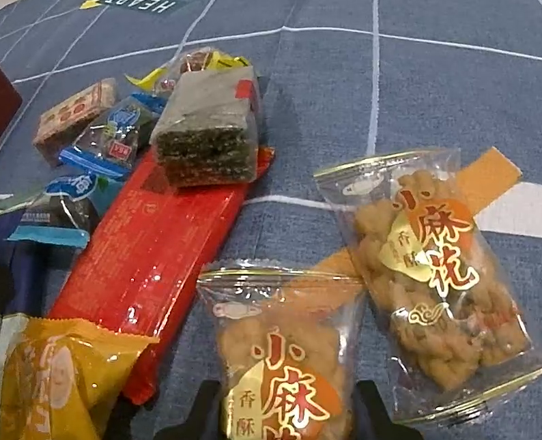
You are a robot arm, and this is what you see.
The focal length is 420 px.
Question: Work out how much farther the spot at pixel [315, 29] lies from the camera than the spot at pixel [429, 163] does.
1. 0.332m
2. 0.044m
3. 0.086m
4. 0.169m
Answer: 3

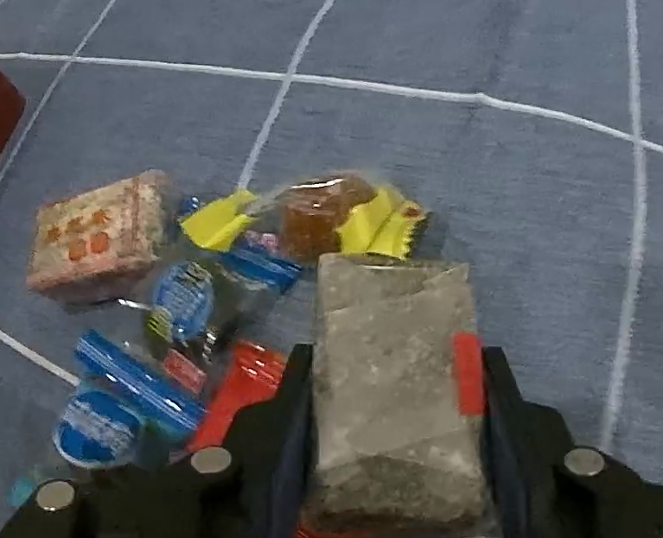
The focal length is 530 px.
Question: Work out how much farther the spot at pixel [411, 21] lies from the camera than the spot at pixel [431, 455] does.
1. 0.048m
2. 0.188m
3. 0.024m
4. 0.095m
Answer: 4

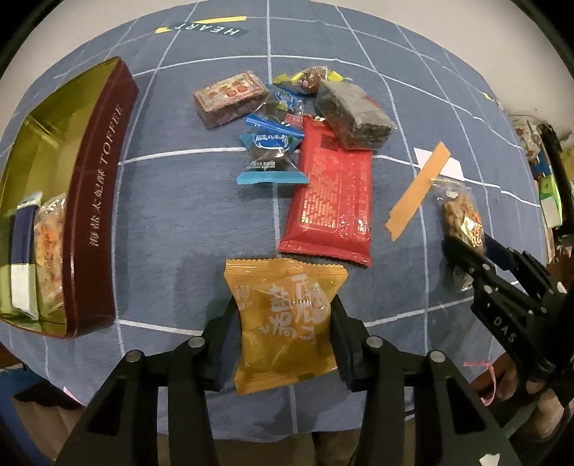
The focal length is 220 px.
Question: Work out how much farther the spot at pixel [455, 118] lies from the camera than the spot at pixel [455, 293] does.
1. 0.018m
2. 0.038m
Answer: 2

